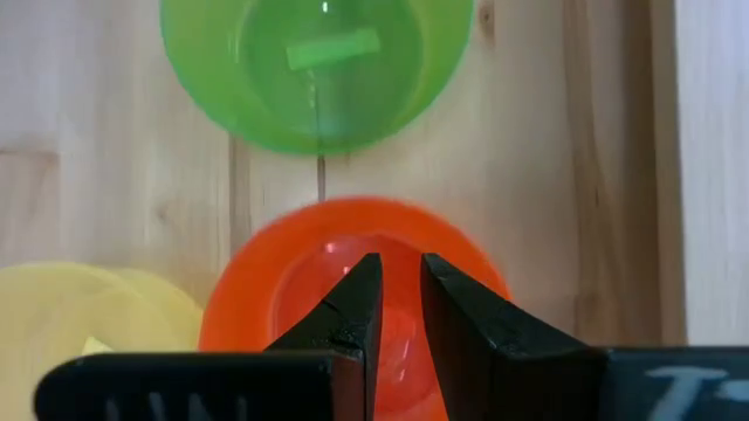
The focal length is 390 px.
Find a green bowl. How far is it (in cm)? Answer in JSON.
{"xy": [313, 74], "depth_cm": 18.8}
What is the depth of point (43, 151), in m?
0.19
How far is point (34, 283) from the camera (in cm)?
18.9
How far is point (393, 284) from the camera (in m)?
0.18
